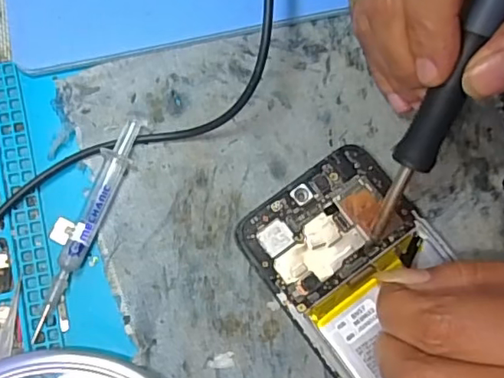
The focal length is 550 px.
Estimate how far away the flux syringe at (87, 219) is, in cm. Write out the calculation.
Opposite edges: (133, 121), (35, 343)
Real span ≈ 10.9 cm
Span in the image = √((133 − 35)² + (343 − 121)²) = 243 px
Depth = focal length × real span / span in the image = 550 × 10.9 / 243 = 24.7 cm
